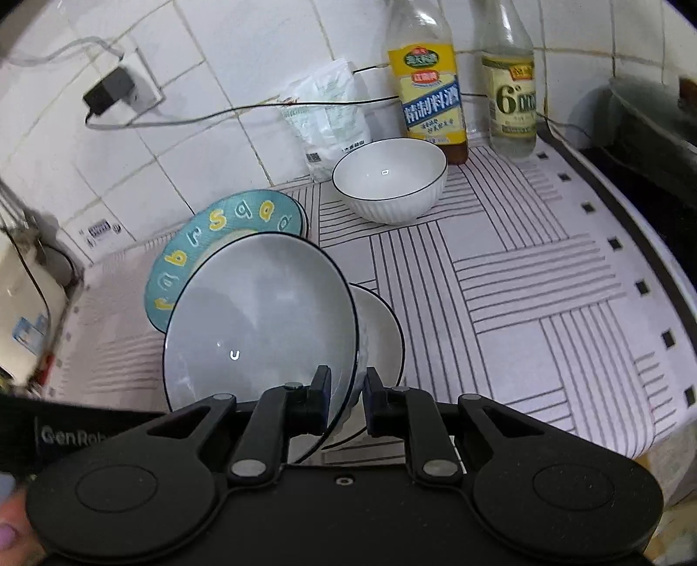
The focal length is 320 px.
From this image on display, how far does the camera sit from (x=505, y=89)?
0.935 ft

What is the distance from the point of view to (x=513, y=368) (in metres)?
0.218

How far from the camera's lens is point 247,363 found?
0.562ft

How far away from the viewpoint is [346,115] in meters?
0.354

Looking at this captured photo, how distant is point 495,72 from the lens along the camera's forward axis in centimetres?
27.8

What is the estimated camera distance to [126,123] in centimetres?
34.9

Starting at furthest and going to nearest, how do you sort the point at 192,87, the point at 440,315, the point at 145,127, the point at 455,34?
1. the point at 145,127
2. the point at 192,87
3. the point at 455,34
4. the point at 440,315

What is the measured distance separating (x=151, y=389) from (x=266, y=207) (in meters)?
0.252

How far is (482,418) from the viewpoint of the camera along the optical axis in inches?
3.00

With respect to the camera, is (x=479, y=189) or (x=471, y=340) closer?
(x=471, y=340)

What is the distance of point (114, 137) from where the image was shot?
36.3cm

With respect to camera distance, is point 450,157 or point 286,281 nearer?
point 286,281

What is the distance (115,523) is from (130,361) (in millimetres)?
397

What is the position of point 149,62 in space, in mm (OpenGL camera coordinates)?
(-263, 321, -286)

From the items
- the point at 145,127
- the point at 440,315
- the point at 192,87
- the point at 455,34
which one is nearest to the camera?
the point at 440,315

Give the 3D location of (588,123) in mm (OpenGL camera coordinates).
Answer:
(422, 305, -377)

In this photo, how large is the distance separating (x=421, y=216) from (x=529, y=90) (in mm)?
216

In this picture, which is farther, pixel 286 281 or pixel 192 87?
pixel 192 87

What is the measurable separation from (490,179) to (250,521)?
40.1 centimetres

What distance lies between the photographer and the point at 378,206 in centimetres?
28.5

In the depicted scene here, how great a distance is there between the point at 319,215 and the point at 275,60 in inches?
8.70

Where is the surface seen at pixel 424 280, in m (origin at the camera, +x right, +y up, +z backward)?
(0.073, 0.018, -0.290)

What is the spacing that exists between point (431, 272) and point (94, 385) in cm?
45.8
